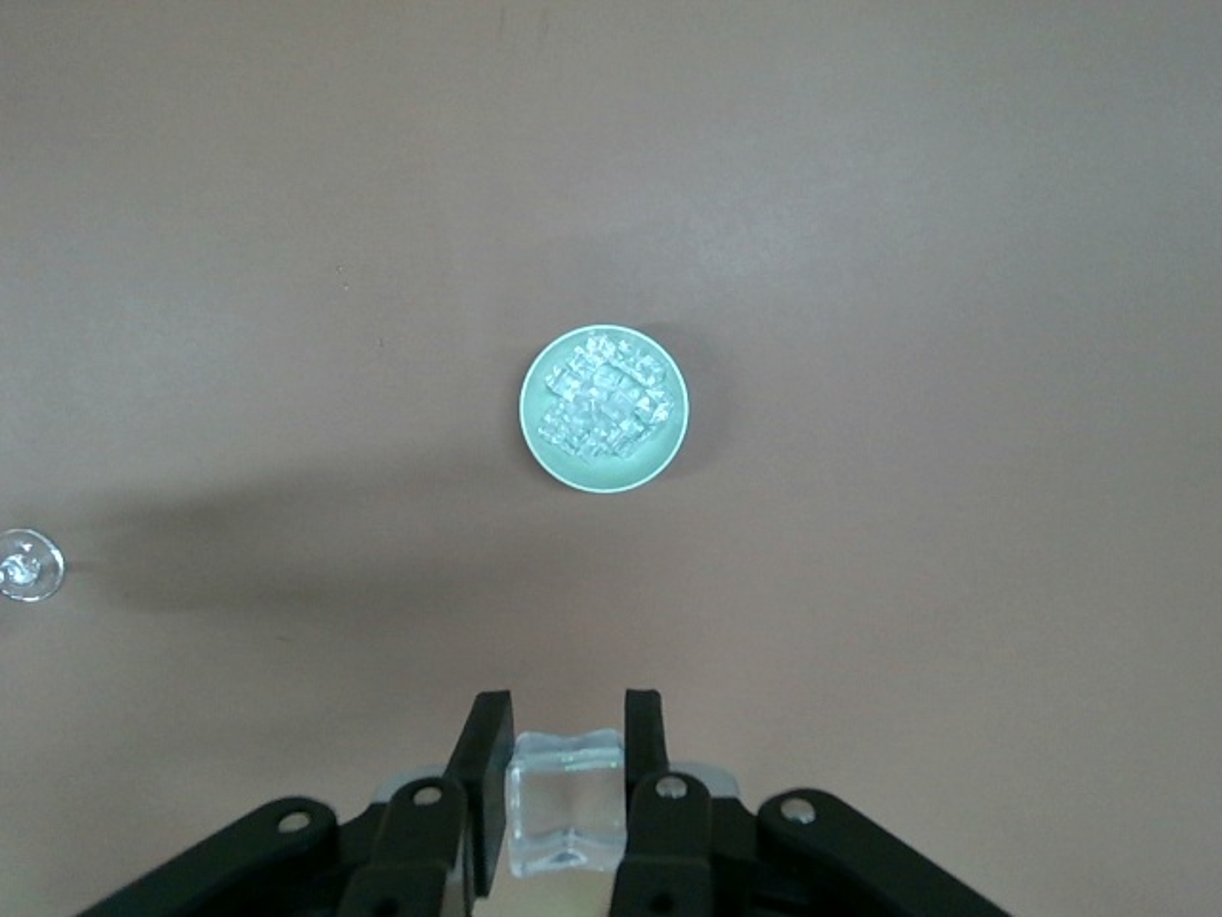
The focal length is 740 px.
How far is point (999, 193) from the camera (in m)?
0.602
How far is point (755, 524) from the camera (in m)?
0.658
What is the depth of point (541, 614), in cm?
67.8
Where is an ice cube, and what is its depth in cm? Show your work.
Pixel: (562, 805)
Opposite edges: (563, 735), (567, 869)
Size in the image = sqrt((567 - 563)^2 + (869 - 735)^2) = 134 px
Physical size: about 2.8 cm
Depth = focal length * physical size / size in the image = 740 * 2.8 / 134 = 15.5 cm
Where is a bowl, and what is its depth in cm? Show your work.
Pixel: (604, 409)
Opposite edges: (520, 409), (688, 409)
Size in the image = 688 - 520 = 168 px
Physical size: about 13.6 cm
Depth = focal length * physical size / size in the image = 740 * 13.6 / 168 = 59.9 cm
